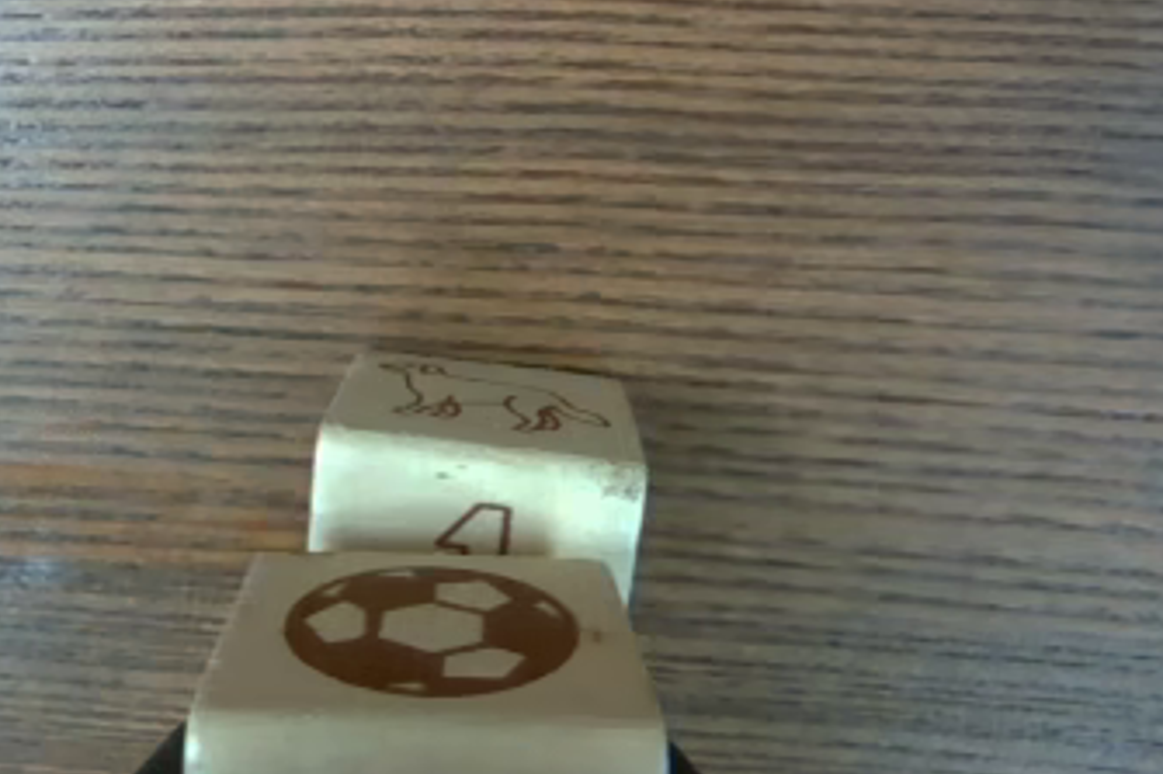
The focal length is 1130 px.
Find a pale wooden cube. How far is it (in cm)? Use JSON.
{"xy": [421, 727], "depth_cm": 7.3}
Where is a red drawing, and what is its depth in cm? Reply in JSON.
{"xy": [446, 390], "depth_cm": 11.5}
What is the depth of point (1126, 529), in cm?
13.0
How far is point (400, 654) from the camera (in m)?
0.08
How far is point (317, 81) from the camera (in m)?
0.12
